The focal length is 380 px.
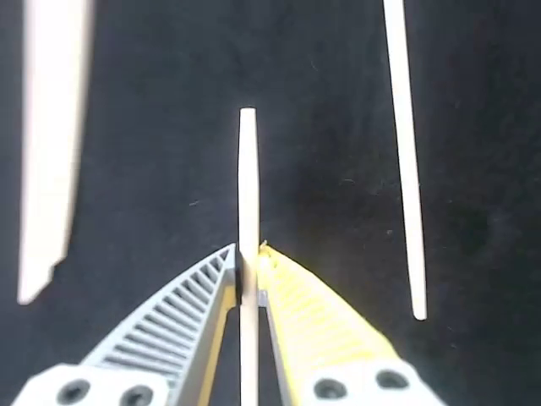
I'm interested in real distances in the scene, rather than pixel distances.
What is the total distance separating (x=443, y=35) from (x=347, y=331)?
0.110 metres

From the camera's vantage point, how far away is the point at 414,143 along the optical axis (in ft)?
0.480

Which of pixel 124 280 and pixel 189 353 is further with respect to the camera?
pixel 124 280

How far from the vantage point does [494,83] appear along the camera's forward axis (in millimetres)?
139

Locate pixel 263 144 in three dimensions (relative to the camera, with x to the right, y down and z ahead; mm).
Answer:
(1, -22, 152)

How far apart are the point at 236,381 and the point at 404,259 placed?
0.093 m

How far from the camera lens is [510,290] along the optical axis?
0.154 m

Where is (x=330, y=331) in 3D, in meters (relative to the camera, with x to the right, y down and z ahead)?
(0.017, 0.032, 0.091)

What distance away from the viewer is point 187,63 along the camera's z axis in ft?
0.489

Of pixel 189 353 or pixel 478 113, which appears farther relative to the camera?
pixel 478 113

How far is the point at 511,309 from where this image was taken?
0.155 m

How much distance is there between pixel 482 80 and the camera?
5.46 inches

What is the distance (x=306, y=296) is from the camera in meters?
0.105

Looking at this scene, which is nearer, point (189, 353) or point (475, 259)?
point (189, 353)

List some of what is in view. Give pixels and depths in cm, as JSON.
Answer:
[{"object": "blurred pale strip", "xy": [51, 144], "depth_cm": 16.3}, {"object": "loose chopstick", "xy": [405, 161], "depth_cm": 14.8}]

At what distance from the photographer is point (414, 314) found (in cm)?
16.0

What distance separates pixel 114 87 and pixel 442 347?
0.172m

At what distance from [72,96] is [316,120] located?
0.326 feet
